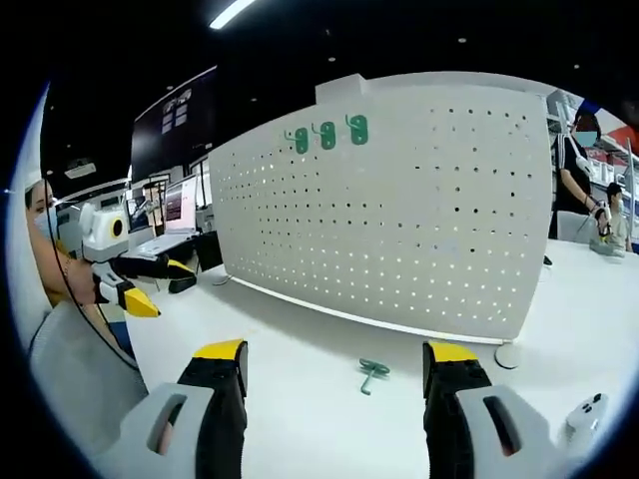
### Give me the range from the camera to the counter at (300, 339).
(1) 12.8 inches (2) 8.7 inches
1

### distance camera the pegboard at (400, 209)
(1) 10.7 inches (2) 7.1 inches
1

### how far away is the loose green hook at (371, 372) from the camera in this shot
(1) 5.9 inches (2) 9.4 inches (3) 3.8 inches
2

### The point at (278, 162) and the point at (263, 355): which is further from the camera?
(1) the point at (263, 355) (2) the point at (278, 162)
2

